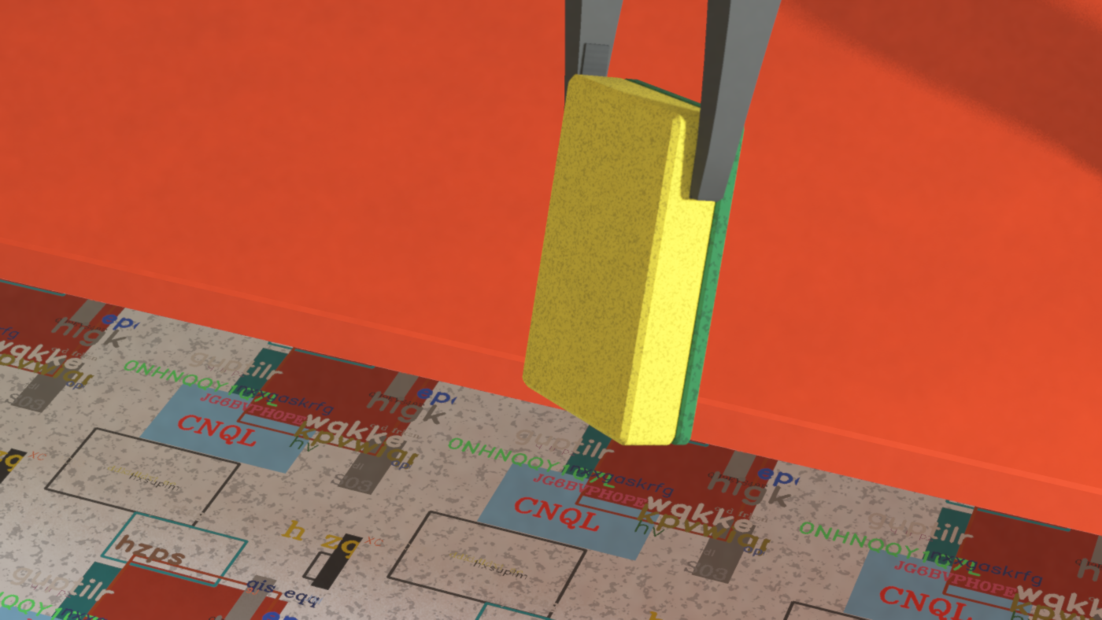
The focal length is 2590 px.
How far off is the sponge near 626,264 from whoever took this picture, in cm? Answer in JSON.
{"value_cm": 86.1}
If you measured straight from the point at 575,397 to the sponge near 626,264 with a ruler, what would you get, in cm? Answer in JSON.
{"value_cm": 5.5}
What's the distance from my viewpoint to the point at 478,75, in cm? Answer in JSON.
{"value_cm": 148.6}
